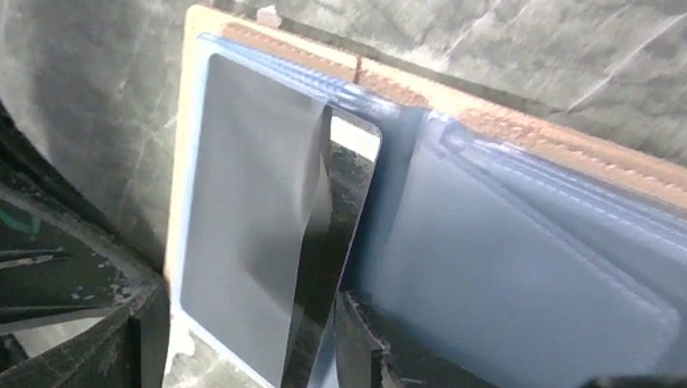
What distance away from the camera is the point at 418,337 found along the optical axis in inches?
5.18

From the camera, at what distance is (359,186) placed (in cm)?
12.9

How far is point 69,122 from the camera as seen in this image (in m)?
0.22

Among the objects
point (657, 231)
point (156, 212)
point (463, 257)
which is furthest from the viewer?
point (156, 212)

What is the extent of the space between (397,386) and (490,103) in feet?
0.21

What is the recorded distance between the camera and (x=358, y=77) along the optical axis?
134mm

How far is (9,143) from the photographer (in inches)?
7.19

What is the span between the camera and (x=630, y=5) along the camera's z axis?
0.337 feet

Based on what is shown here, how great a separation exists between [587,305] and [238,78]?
9.3cm

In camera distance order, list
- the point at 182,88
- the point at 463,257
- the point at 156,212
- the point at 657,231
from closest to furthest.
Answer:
the point at 657,231, the point at 463,257, the point at 182,88, the point at 156,212

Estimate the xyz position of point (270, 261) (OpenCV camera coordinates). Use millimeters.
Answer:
(-20, 18, 153)

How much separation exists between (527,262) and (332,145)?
0.05 m

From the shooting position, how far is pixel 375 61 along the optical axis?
13.3 cm

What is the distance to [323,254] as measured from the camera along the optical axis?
14.0 centimetres

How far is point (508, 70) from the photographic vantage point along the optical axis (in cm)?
11.7

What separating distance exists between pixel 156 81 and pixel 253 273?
0.238 ft

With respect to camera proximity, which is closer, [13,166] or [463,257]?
[463,257]

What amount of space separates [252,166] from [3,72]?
0.17 meters

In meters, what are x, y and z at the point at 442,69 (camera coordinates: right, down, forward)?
(0.020, -0.026, 0.124)

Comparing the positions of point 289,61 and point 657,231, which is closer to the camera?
point 657,231

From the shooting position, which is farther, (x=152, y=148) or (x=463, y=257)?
(x=152, y=148)

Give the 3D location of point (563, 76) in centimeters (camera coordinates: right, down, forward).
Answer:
(3.9, -2.1, 11.1)

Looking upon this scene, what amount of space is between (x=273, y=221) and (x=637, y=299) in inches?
3.27
